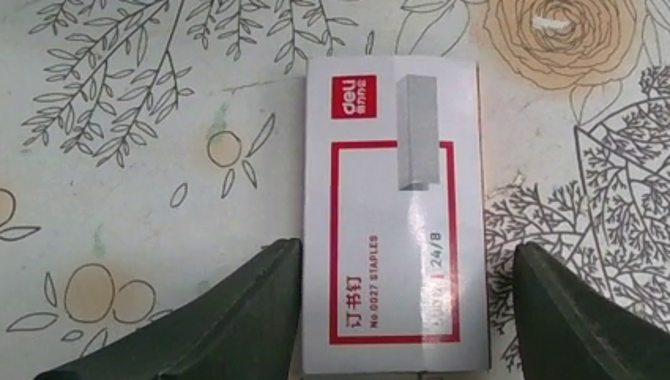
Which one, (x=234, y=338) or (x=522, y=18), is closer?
(x=234, y=338)

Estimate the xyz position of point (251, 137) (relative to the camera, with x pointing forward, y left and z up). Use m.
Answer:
(0.161, 0.019, 0.012)

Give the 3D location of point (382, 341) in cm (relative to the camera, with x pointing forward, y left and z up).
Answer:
(13.8, -1.0, -3.1)

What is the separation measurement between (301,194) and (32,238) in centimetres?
6.0

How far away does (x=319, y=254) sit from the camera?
143 mm

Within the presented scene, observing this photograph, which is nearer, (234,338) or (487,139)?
(234,338)

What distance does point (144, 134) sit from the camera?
163 millimetres

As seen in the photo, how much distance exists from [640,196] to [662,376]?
0.294 ft

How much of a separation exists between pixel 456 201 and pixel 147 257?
7.0 cm

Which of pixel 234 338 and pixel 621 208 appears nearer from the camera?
pixel 234 338

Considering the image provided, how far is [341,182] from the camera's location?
0.146 m

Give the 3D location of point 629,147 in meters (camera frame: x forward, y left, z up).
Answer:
(0.155, -0.071, 0.010)

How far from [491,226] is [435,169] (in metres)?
0.021

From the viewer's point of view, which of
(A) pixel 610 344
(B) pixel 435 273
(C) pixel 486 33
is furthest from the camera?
(C) pixel 486 33

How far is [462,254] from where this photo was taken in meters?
0.141

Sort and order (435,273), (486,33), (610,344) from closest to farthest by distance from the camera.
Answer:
1. (610,344)
2. (435,273)
3. (486,33)

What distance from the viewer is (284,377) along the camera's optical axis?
0.138 meters

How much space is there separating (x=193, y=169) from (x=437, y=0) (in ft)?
0.235

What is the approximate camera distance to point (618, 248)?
0.151m

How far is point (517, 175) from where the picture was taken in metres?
0.156

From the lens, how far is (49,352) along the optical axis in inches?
6.07

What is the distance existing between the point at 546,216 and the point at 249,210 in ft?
0.224

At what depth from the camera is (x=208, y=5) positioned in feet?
0.554
